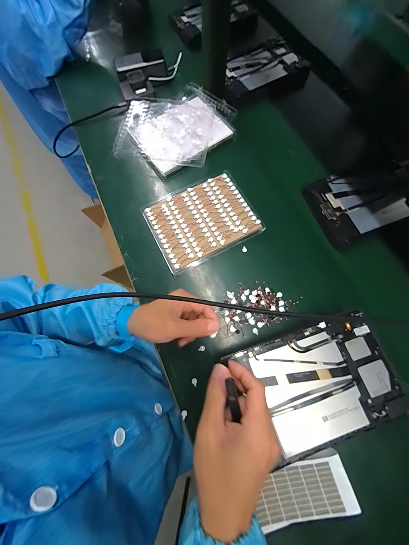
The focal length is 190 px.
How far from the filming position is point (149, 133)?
428mm

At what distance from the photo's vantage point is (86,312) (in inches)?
10.24

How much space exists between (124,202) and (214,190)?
0.20 meters

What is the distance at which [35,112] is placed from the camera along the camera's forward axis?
2.348 feet

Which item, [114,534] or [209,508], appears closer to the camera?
[209,508]

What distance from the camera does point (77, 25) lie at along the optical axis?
49.3cm

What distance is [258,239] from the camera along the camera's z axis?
0.40 metres

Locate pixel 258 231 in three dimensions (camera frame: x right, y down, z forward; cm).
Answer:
(11.1, -8.5, 38.5)

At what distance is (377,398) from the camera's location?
0.27 meters

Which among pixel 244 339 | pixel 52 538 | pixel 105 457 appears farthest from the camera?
pixel 244 339

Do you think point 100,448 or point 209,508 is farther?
point 100,448

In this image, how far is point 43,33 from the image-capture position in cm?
49.4

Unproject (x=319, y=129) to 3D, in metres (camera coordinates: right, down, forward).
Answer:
(0.439, -0.547, 0.713)

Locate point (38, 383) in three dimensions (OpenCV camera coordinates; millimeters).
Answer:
(-176, 118, 198)

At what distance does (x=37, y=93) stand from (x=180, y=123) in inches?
23.76

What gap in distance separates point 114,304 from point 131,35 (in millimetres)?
929

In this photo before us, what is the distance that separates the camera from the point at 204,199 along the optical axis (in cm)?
40.0

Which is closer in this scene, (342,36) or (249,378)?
(249,378)

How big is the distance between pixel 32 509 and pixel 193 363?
21.8 centimetres

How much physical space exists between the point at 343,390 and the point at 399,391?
8.4 cm

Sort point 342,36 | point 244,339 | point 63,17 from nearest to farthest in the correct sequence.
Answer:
1. point 244,339
2. point 63,17
3. point 342,36

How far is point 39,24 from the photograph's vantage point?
19.33 inches

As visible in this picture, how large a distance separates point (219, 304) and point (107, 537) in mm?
248
